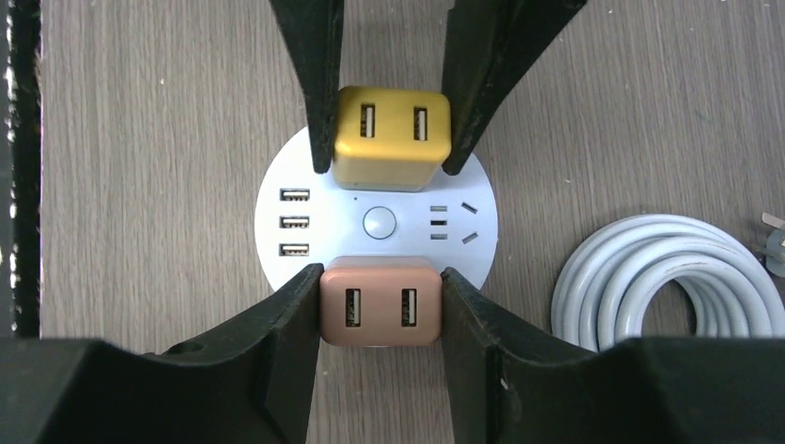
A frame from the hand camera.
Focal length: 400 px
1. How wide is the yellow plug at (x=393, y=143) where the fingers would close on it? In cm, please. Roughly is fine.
Roughly 4 centimetres.
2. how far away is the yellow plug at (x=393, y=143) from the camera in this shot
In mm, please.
The depth is 133 millimetres.
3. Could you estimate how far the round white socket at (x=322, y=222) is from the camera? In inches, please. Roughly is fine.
The round white socket at (x=322, y=222) sits about 7 inches away.
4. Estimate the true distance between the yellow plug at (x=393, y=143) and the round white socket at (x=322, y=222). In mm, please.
~57 millimetres
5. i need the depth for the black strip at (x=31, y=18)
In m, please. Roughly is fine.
Somewhere near 0.20 metres.
